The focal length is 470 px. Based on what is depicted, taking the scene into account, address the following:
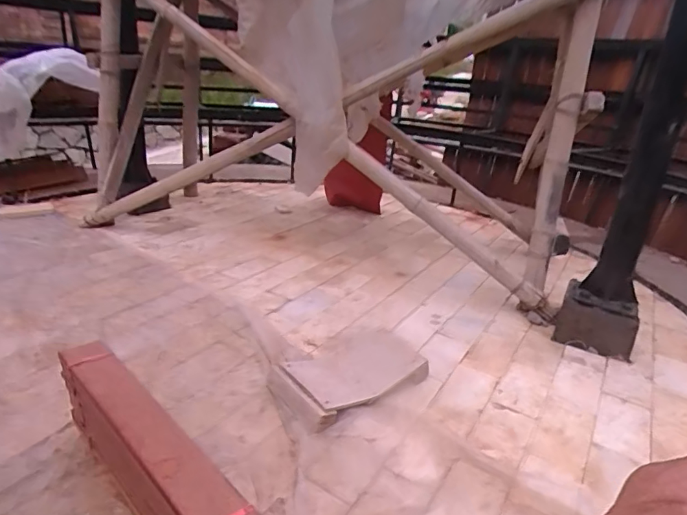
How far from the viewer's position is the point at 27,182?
2.250 metres

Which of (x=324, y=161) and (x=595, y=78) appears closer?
(x=324, y=161)

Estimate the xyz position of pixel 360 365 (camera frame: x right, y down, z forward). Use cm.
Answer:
(3.8, 23.4, 102.0)

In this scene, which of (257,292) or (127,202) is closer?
(257,292)

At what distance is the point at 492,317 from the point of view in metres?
1.348

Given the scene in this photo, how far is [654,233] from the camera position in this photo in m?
2.006

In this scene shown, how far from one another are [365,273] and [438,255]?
0.364 metres

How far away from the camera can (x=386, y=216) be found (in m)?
2.204

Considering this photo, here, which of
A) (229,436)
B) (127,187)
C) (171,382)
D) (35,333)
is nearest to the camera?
(229,436)

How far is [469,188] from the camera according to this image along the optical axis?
1.981m

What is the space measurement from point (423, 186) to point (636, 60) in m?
1.162

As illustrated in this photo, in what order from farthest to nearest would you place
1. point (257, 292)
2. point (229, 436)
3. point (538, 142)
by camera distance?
1. point (538, 142)
2. point (257, 292)
3. point (229, 436)

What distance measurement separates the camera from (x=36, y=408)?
0.891 meters

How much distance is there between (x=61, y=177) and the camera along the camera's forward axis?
89.62 inches

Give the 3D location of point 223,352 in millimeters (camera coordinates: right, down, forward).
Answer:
(-286, 226, 1122)

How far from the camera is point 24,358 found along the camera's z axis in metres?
1.033

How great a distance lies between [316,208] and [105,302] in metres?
1.100

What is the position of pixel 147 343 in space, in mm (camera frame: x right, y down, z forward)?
(-471, 208, 1133)

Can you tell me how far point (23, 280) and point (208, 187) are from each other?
1261mm

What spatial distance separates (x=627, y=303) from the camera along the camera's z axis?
120.7cm

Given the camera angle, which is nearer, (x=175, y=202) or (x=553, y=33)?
(x=553, y=33)

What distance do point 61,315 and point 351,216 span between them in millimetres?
1303

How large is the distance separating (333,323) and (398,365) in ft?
0.953
